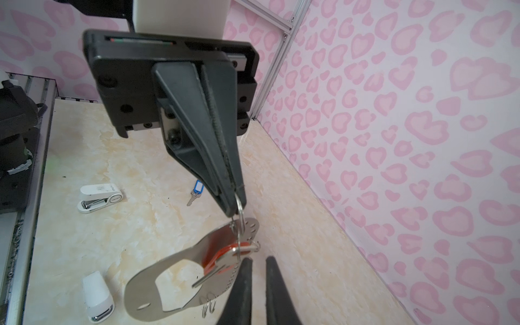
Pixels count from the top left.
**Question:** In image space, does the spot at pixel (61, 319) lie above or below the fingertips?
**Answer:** below

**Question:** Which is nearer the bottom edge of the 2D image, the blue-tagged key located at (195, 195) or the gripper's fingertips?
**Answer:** the gripper's fingertips

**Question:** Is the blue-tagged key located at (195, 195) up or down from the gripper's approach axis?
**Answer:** down

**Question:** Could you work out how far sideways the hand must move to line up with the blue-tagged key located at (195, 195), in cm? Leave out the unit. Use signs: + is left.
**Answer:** 16

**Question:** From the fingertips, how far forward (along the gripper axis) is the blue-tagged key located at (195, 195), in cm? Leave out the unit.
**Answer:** 32

